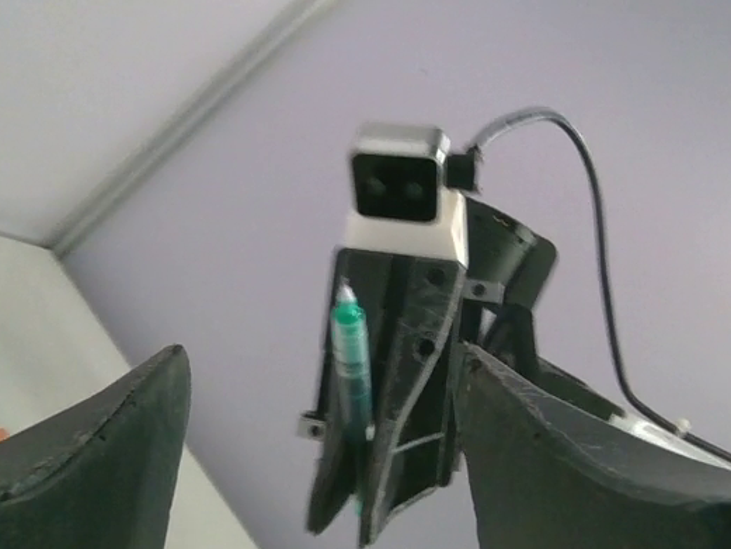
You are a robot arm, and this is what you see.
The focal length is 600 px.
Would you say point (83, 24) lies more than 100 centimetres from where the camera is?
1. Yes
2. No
2
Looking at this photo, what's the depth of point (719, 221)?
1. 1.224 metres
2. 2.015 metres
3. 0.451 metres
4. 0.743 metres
4
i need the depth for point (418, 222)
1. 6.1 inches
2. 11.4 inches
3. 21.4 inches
2
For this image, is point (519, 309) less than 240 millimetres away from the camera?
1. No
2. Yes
1
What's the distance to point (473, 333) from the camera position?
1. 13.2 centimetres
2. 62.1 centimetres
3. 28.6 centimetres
3
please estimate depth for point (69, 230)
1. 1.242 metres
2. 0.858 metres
2
